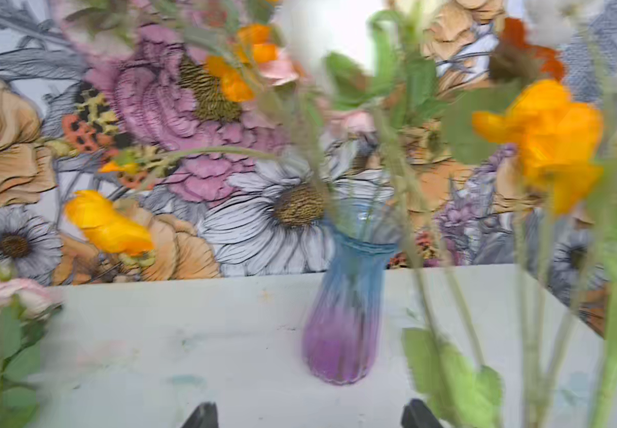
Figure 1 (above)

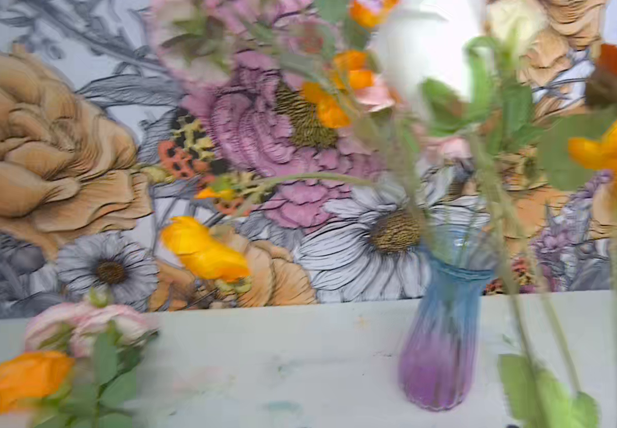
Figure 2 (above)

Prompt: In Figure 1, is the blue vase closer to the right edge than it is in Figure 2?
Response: no

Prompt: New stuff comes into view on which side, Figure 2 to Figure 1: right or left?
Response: right

